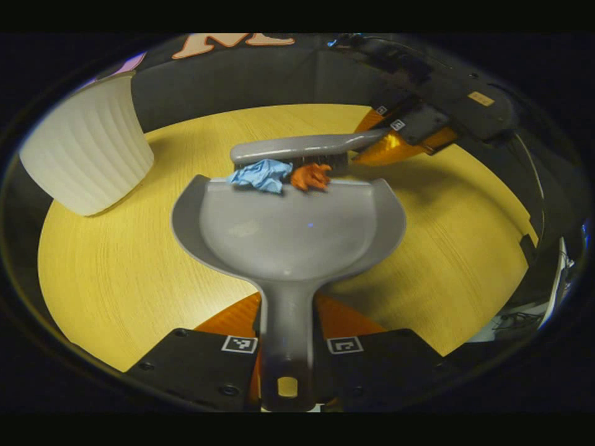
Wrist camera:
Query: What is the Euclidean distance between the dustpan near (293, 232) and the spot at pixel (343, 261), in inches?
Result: Approx. 2.1 inches.
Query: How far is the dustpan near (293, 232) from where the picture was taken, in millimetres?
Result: Approx. 183 millimetres.
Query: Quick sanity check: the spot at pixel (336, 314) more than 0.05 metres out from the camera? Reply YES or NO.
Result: YES.
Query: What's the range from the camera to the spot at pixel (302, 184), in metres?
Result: Approx. 0.202 metres.
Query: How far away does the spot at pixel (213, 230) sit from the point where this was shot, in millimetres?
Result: Approx. 178 millimetres.
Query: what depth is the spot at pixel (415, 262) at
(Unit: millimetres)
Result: Approx. 184 millimetres.
